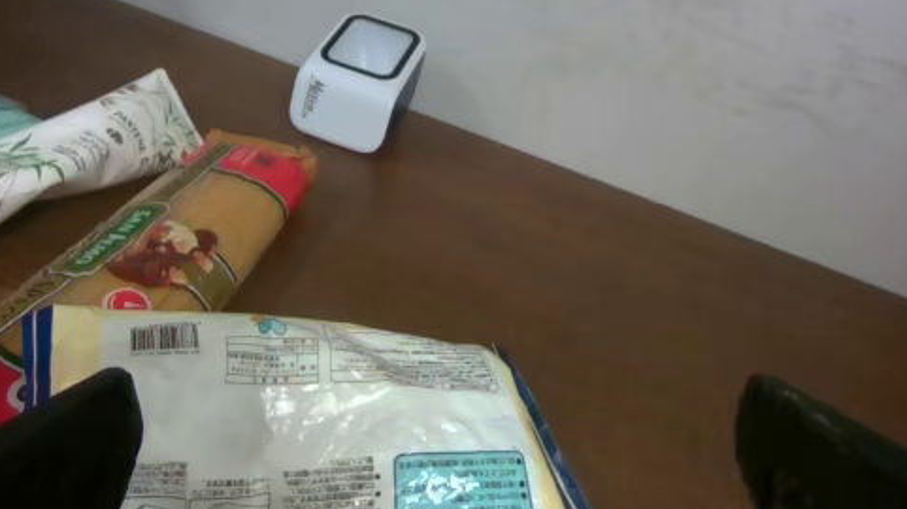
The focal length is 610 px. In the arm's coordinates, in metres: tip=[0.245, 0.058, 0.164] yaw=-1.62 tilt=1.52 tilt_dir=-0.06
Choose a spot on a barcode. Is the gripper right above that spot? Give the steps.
Barcode: pixel (174, 334)
Going straight down, the gripper lands: below the picture
Gap right in the picture ≈ -0.082 m
Gap up in the picture ≈ 0.123 m
Picture right, in the arm's axes = (cos(yaw), sin(yaw)) = (cos(-1.62), sin(-1.62)) = (-0.049, -0.999)
Picture up, in the arm's axes = (-sin(yaw), cos(yaw)) = (0.999, -0.049)
Move = gap right × picture right + gap up × picture up = -0.082 × (-0.049, -0.999) + 0.123 × (0.999, -0.049) = (0.127, 0.076) m
New position = tip + move = (0.245, 0.058) + (0.127, 0.076) = (0.372, 0.134) m
Distance to move = √(0.127² + 0.076²) = 0.148 m
Lined up (within 0.02 m)? 0.148 ≥ 0.02, so no
